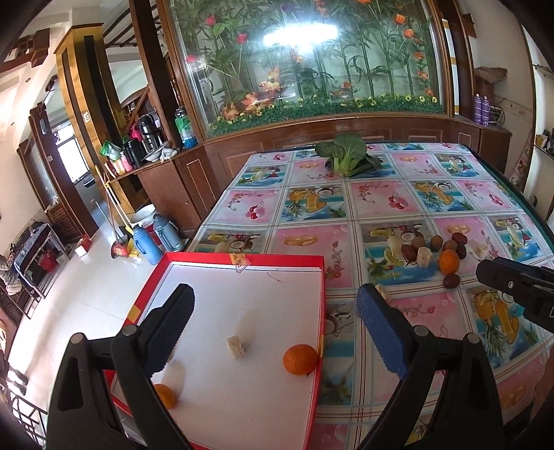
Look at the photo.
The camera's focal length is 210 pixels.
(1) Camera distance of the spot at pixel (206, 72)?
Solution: 1.052 m
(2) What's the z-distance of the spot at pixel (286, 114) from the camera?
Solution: 1.175 m
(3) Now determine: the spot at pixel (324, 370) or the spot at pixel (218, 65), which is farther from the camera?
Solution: The spot at pixel (218, 65)
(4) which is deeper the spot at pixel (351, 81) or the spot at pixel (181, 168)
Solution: The spot at pixel (181, 168)
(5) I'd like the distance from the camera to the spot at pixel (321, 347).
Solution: 0.174 m
